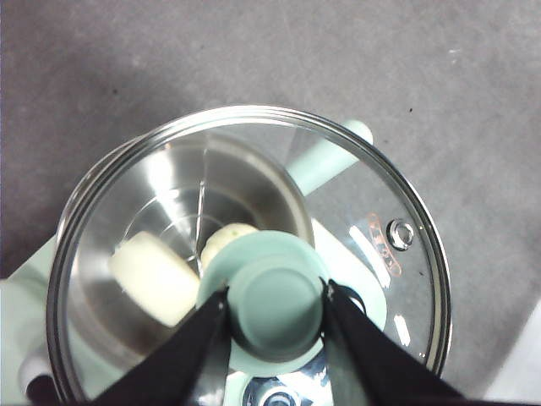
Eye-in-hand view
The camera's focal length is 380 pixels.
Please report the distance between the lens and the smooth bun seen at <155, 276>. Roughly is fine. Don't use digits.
twenty-four centimetres

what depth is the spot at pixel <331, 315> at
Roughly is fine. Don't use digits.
ten centimetres

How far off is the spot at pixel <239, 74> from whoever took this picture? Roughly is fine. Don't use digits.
forty-two centimetres

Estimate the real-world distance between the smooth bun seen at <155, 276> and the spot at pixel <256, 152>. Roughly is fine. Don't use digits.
eleven centimetres

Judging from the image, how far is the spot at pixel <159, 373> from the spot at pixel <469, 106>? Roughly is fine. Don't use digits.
forty-nine centimetres

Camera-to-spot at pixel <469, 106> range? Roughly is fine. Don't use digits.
forty-six centimetres

